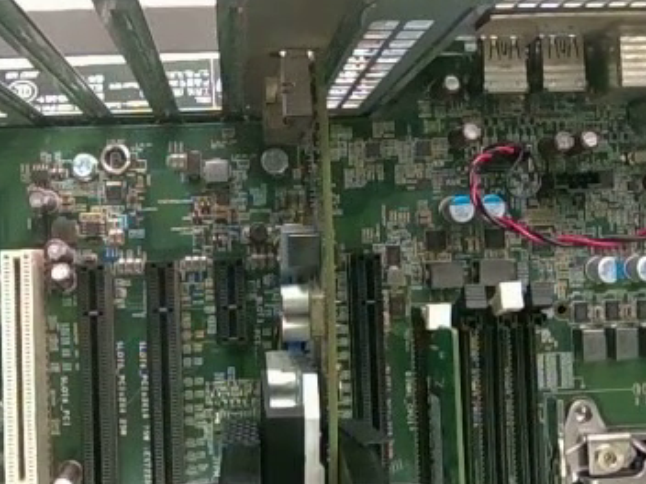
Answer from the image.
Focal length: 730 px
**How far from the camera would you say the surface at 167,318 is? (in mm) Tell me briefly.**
The camera is separated from the surface at 167,318 by 218 mm.

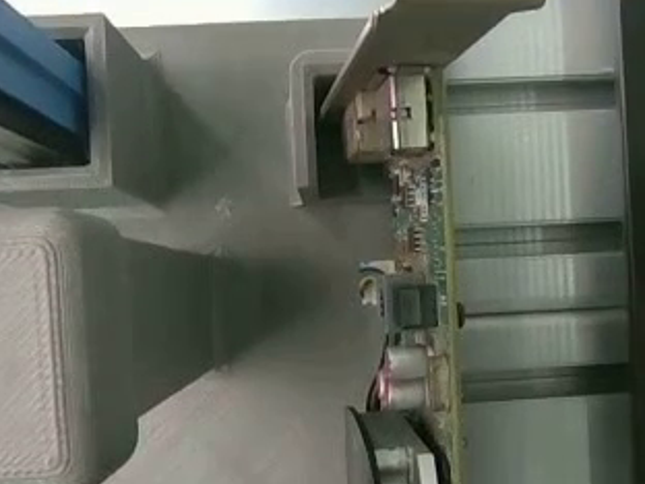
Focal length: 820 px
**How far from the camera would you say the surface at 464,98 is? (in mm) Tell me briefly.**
The camera is separated from the surface at 464,98 by 223 mm.

